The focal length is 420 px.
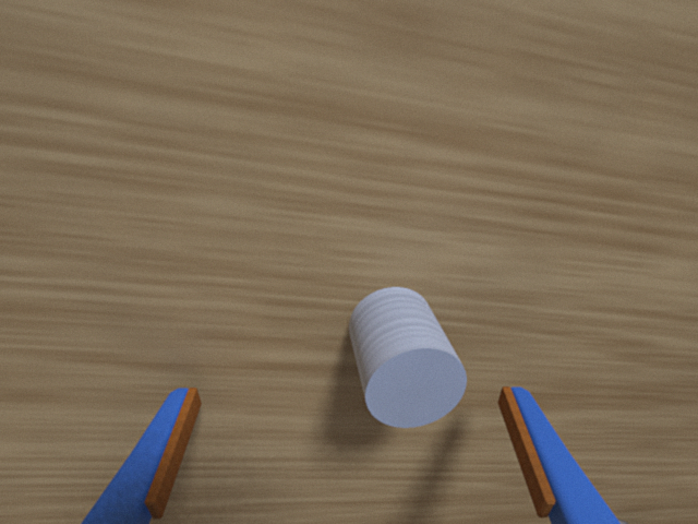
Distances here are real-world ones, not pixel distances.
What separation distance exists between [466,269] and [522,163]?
0.029 m

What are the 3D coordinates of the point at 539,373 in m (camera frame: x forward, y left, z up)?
(0.128, -0.058, -0.034)

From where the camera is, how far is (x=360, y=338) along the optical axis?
98mm

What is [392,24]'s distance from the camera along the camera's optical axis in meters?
0.080

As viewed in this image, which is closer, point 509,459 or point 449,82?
point 449,82

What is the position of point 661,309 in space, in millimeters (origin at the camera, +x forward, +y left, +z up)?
(123, -91, -14)

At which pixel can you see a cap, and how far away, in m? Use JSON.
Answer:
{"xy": [405, 359], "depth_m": 0.085}

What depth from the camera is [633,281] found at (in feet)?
0.384

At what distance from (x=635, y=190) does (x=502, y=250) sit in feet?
0.116

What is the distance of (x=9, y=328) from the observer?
97 millimetres

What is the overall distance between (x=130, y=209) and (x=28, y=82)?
0.090 ft

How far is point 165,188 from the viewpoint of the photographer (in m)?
0.088

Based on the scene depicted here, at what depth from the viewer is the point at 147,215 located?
9.0cm

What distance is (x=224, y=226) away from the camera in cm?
9.3

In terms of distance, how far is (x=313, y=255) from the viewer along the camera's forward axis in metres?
0.100

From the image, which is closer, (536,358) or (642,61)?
(642,61)

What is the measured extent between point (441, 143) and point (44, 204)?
0.275 feet
